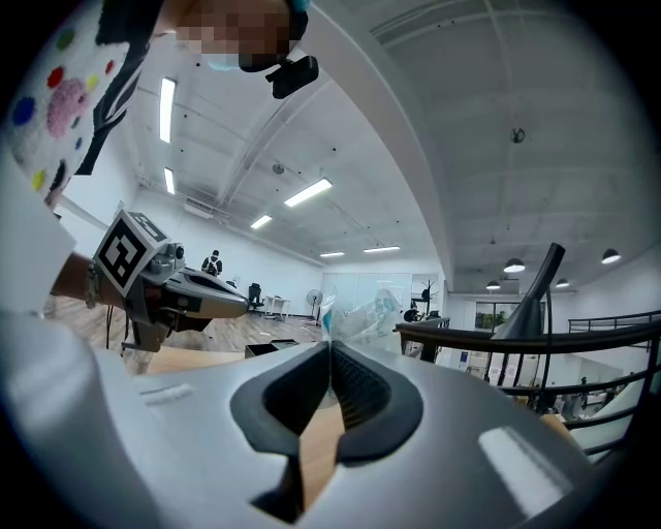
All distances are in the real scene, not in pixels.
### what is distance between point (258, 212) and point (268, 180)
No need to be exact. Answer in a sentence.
A string stretched from point (258, 212) to point (268, 180) would measure 1.9 metres.

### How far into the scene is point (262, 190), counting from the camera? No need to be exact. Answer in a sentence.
From where the picture was taken, point (262, 190) is about 4.0 metres away.

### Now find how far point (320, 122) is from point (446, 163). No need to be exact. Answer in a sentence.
The direct distance between point (446, 163) and point (320, 122) works out to 2.4 metres.

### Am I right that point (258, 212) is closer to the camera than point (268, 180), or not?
no

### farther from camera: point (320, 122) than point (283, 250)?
no

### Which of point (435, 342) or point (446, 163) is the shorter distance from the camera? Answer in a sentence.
Between point (435, 342) and point (446, 163), the one more in the foreground is point (435, 342).

